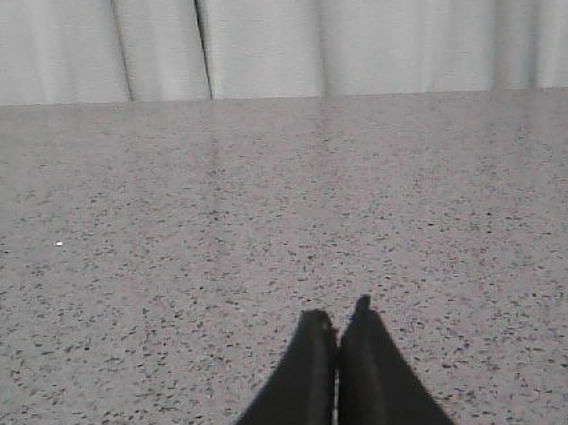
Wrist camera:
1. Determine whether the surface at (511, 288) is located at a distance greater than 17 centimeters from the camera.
yep
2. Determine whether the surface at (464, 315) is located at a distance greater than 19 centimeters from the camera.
yep
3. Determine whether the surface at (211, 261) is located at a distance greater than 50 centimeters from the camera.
nope
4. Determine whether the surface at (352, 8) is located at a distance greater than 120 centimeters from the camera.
nope
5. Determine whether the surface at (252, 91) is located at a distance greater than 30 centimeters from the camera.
yep
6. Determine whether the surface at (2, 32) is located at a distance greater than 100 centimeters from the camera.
nope
